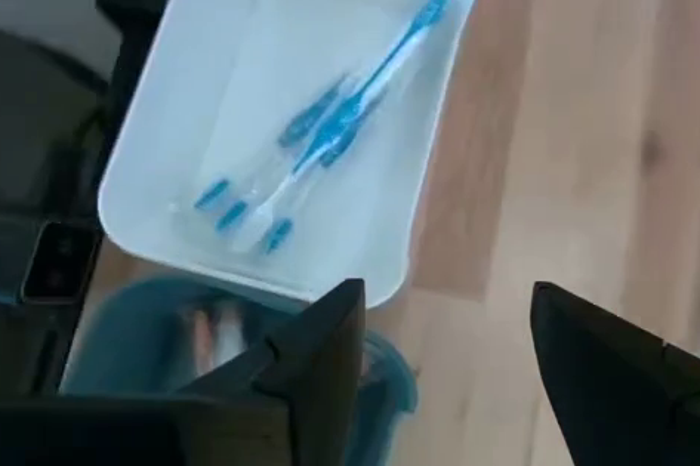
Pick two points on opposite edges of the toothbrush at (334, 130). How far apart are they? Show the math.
True size ~ 17.2 cm
Opposite edges: (234, 238), (442, 15)
Size in the image = sqrt((442 - 234)**2 + (238 - 15)**2) = 305 px
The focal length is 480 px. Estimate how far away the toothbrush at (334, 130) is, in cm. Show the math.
Depth = focal length * true size / size in the image = 480 * 17.2 / 305 = 27.1 cm
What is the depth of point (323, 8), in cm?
29.3
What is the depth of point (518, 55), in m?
0.32
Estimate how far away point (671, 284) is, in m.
0.30
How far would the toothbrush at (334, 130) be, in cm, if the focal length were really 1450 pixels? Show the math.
Depth = focal length * true size / size in the image = 1450 * 17.2 / 305 = 81.8 cm
